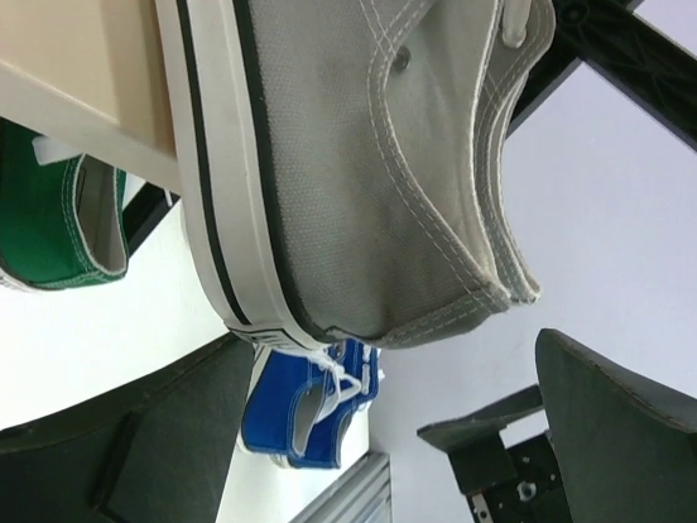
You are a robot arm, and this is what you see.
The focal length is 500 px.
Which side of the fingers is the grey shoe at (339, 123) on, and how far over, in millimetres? left 14 mm
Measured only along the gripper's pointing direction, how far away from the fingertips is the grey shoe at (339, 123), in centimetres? 2.8 cm
